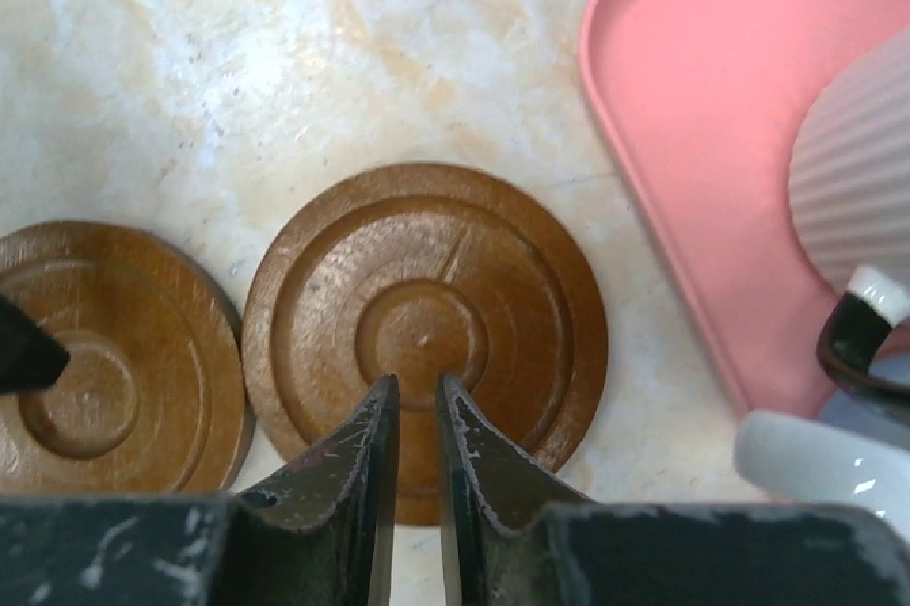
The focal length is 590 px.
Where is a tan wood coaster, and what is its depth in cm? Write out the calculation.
Position in the image: (422, 281)
Edge pixels: (270, 249), (587, 427)
Span in pixels = sqrt((587 - 270)^2 + (427 - 249)^2) = 364 px
True span: about 10.9 cm
Depth = focal length * true span / span in pixels = 590 * 10.9 / 364 = 17.7 cm
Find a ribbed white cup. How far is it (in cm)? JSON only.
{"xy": [898, 175], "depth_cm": 12.8}
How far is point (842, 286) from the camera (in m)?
0.16
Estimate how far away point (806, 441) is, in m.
0.11
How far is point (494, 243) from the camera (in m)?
0.17
